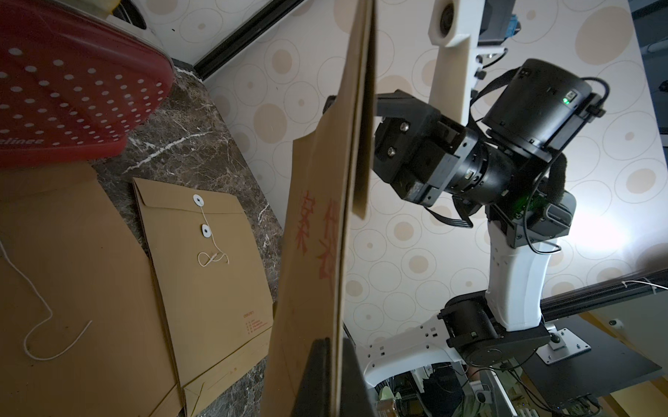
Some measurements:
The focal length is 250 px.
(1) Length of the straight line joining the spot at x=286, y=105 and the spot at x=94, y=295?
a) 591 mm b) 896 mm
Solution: a
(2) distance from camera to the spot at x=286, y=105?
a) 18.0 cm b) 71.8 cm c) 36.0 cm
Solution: b
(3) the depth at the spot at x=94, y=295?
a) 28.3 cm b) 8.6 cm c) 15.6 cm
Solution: a
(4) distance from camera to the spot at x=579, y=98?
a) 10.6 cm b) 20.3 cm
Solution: b
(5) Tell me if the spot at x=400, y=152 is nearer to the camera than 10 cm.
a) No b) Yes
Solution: a
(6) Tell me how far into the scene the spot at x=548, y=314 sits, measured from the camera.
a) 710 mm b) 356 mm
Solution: a
